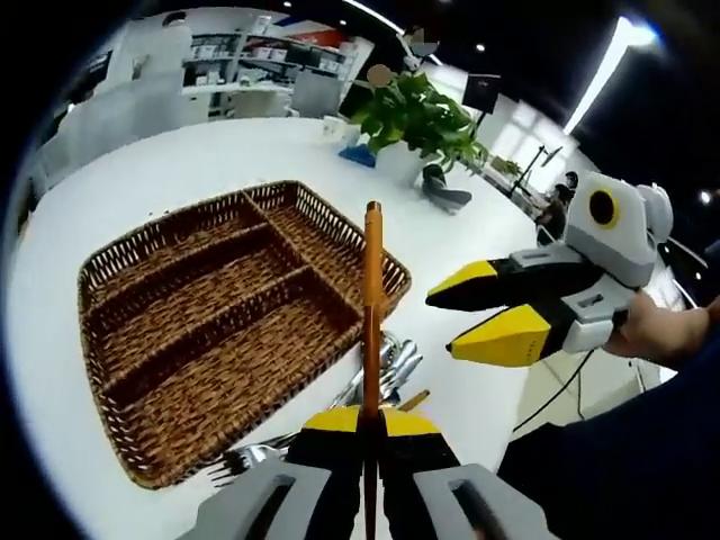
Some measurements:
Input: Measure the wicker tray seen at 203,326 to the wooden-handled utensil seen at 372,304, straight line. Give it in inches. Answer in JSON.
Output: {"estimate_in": 5.9}
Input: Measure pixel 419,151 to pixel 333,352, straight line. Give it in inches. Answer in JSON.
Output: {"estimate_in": 23.0}
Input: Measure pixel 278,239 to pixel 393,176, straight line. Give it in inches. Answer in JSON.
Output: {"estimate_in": 19.2}
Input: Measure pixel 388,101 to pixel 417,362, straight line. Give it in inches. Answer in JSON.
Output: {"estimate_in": 23.6}
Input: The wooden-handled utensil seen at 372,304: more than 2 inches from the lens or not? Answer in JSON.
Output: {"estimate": true}
